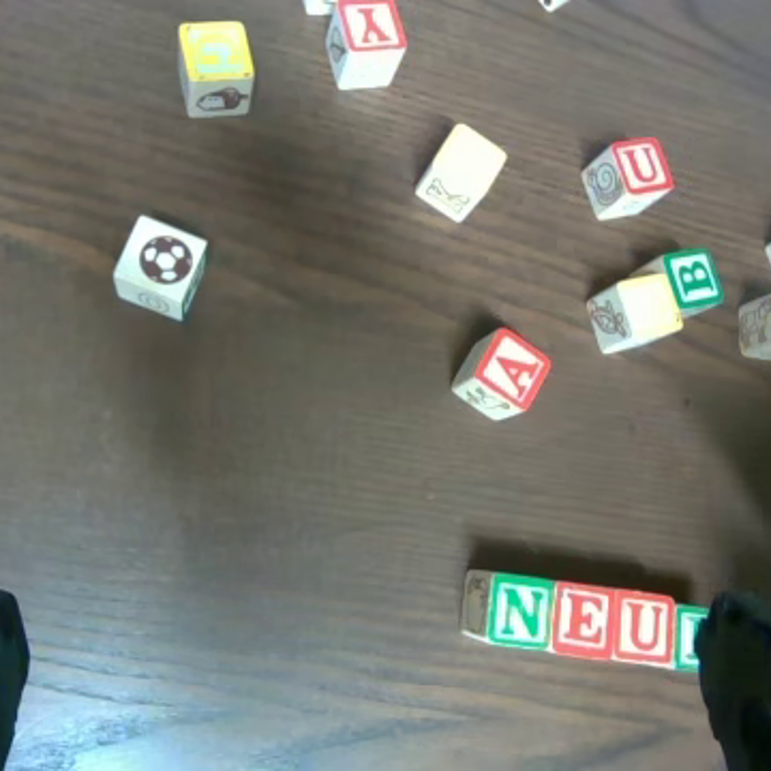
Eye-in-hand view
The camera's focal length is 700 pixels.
[request] In the gripper's frame of reference, is the wooden cube at [630, 178] up or down from the jaws' axis, and how much?
[reply] Jog 12 millimetres up.
[request] Quick one: lateral offset from the jaws to the J-marked block at [502, 375]?
[reply] Maybe 66 millimetres right.
[request] How much left-right adjustment before the fingers are lined up with the wooden cube at [630, 178]?
[reply] 141 millimetres right to line up with the wooden cube at [630, 178].
[request] Looking down the gripper's axis, how far ahead of the tips is the wooden cube at [630, 178]?
[reply] Roughly 296 millimetres ahead of the tips.
